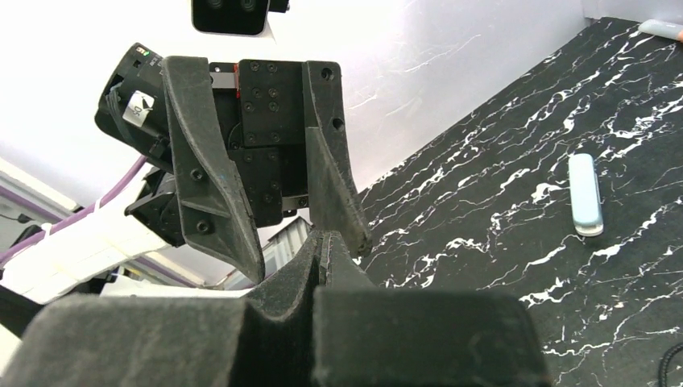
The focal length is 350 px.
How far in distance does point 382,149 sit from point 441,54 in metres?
0.222

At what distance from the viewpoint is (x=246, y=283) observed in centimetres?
76.6

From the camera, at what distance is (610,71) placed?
0.587 m

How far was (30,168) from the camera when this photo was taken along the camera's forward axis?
59.0 centimetres

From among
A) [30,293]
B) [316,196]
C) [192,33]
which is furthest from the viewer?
[192,33]

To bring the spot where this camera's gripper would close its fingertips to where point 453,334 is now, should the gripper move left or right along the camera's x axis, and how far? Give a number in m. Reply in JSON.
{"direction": "right", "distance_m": 0.018}

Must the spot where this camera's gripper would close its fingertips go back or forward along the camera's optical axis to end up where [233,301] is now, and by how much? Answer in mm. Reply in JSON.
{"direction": "back", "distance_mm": 110}

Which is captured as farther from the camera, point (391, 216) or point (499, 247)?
point (391, 216)

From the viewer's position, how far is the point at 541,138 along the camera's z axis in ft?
1.908

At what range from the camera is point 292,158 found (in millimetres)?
214

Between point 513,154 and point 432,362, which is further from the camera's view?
point 513,154

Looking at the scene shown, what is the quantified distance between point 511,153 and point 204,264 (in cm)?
67.2

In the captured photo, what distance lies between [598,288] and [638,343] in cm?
6.6

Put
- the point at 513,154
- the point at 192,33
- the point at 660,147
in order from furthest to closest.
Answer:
the point at 513,154 > the point at 192,33 > the point at 660,147

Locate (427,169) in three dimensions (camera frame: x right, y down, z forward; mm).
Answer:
(167, -54, 687)

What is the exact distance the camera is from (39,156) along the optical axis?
1.917 feet

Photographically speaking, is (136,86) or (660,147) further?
(660,147)

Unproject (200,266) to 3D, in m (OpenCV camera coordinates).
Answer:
(-0.322, 0.157, 0.790)

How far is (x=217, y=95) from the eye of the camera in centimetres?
19.0

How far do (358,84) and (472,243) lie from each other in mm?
360

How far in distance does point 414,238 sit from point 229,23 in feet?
1.550

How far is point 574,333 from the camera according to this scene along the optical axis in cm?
39.0

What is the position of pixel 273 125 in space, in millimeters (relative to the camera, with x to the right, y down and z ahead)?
(-40, -42, 203)

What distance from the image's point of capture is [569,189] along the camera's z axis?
0.498 metres

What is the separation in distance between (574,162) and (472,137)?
8.94 inches

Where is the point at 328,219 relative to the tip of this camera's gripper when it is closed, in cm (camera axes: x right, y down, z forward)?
(0.0, -0.5, 4.3)

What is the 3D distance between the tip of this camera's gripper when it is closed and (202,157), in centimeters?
6.8
